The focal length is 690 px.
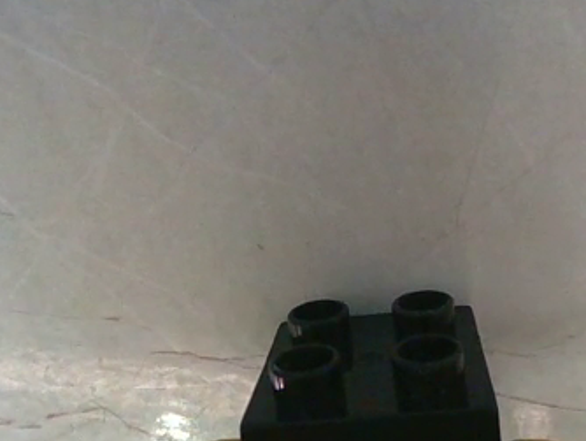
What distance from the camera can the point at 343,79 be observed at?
10.4 cm

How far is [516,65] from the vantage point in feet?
0.326

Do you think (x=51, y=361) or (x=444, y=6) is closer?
(x=444, y=6)

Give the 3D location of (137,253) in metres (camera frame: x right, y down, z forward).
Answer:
(-0.025, 0.005, 0.116)

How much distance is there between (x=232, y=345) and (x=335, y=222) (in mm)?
28

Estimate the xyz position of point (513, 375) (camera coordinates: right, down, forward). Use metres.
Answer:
(0.037, 0.026, 0.113)

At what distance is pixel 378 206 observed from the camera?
108mm

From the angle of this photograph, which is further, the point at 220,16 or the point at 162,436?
the point at 162,436

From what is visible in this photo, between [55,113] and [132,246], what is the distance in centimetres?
2.4

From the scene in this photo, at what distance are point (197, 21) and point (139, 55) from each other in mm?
10

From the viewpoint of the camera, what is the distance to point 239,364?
11.9cm

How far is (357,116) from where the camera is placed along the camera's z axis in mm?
105

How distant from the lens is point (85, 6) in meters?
0.106

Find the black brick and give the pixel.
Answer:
(372, 410)

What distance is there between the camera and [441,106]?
103 mm

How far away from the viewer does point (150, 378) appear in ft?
0.401
